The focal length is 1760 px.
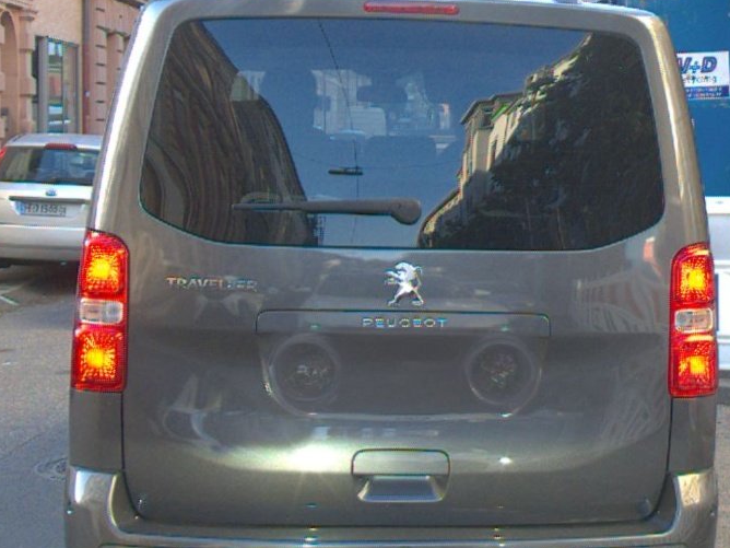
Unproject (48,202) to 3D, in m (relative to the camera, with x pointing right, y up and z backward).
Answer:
(-3.05, 0.67, -17.62)

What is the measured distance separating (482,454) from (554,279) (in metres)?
0.48

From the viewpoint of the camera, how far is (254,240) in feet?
15.3

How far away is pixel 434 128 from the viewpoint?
15.7 feet

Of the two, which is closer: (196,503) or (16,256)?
(196,503)

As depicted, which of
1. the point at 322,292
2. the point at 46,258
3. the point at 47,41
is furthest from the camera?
the point at 47,41

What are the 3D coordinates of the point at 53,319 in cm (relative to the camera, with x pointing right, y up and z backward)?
(-263, -35, -1545)

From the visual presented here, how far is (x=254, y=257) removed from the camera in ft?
15.4

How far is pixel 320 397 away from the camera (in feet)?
15.5

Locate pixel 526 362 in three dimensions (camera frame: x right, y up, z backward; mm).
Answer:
(434, -228, -4760)

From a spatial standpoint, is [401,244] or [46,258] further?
[46,258]

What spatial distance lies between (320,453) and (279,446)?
11cm

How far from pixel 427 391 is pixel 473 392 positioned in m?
0.12

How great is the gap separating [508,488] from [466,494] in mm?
118

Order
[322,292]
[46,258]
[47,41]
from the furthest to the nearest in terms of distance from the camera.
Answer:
[47,41], [46,258], [322,292]

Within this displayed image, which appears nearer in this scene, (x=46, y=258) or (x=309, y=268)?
(x=309, y=268)

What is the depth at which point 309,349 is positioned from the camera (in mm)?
4759

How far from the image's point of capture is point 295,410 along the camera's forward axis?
474 centimetres

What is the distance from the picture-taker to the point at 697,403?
15.6ft

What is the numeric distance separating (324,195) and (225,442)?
665mm

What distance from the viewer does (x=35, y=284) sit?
60.3 feet

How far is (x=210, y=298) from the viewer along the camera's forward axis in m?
4.68

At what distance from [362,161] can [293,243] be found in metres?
0.27
